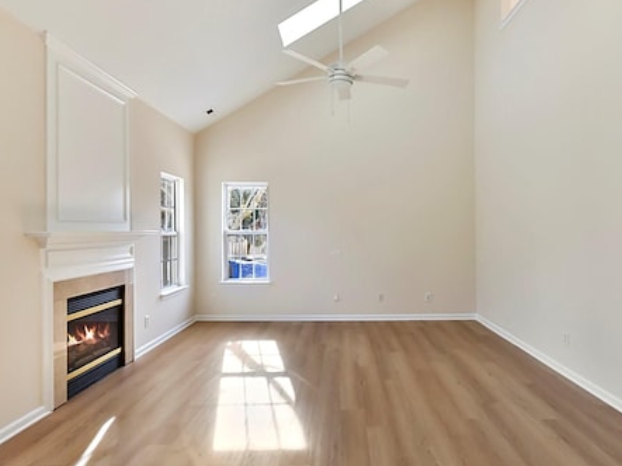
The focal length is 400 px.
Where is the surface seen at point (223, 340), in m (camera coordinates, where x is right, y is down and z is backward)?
(-1.09, 1.37, -5.17)

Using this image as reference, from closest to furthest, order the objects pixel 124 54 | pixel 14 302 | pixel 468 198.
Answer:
pixel 14 302
pixel 124 54
pixel 468 198

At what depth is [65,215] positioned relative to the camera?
131 inches

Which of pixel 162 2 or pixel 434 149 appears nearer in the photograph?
pixel 162 2

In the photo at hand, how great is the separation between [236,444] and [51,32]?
127 inches

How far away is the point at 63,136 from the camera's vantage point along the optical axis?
332cm

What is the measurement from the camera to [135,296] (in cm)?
451

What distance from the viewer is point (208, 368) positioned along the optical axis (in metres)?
4.12

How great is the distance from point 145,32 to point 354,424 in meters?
3.63

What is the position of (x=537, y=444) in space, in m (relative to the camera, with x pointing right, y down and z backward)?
(1.45, 1.35, -2.47)

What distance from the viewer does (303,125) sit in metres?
6.18

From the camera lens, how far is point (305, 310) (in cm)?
619

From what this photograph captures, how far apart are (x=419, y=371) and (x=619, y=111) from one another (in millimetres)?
2793

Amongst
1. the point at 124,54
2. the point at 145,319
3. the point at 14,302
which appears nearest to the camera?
the point at 14,302

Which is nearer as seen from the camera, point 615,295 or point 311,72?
point 615,295

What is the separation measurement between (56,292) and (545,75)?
4883 mm

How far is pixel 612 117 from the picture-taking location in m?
2.95

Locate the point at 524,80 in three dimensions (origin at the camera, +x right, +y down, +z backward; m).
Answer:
(2.43, -1.73, -4.39)

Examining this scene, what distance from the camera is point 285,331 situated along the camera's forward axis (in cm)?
550

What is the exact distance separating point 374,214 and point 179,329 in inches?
128

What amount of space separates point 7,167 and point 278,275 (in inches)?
154

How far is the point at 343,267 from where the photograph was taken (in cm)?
615

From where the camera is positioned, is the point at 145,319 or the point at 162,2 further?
the point at 145,319
